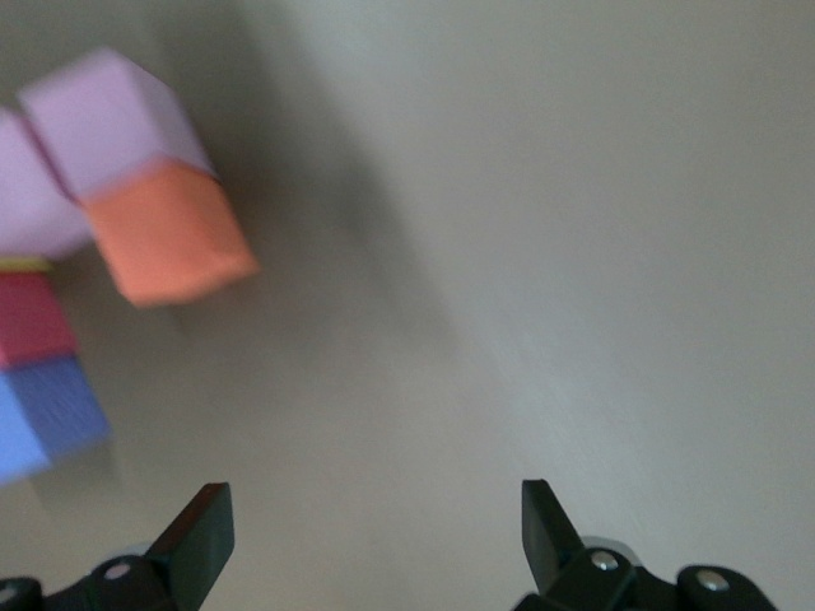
> Vertical offset of the orange block at (x=171, y=242) w.r.t. gripper axis, gripper frame. Roughly is fine.
Up 8 cm
> I'm trying to aim at the red block at (x=35, y=331) — tell me the sideways and up/down shift. Roughly is fine.
Left 23 cm / up 3 cm
> Is the pink block at (x=106, y=117) to your left, gripper-wise?
Yep
> In the wrist cam, what up/down offset separates the end effector's pointing axis from the pink block at (x=106, y=117)? Roughly is fine.
Up 15 cm
> How far forward along the tool axis does the red block at (x=35, y=331) sit relative to the gripper's fingertips? Roughly is fine.
16 cm
> side-to-side offset of the orange block at (x=171, y=242) from fingertips
Roughly is fine.
Left 12 cm
> Compute the distance along the gripper's forward axis from the finger tips to the orange block at (x=171, y=242). Roughly is fine.
11 cm
